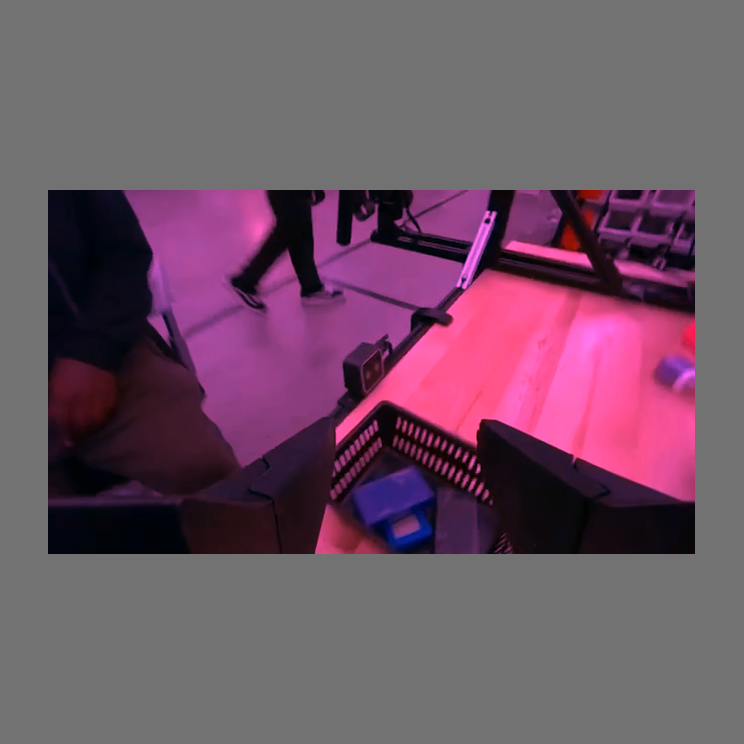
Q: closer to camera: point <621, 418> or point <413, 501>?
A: point <413, 501>
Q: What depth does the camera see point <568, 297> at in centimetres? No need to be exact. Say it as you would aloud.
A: fifty-seven centimetres
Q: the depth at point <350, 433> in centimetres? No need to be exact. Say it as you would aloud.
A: twenty-nine centimetres
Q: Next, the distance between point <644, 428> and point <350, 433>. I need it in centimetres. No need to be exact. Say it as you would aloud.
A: thirty-two centimetres
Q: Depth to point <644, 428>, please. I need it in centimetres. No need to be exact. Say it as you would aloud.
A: thirty-six centimetres
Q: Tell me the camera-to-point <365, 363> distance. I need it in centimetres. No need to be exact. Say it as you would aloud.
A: thirty-seven centimetres
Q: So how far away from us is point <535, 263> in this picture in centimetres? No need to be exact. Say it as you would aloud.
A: sixty-four centimetres
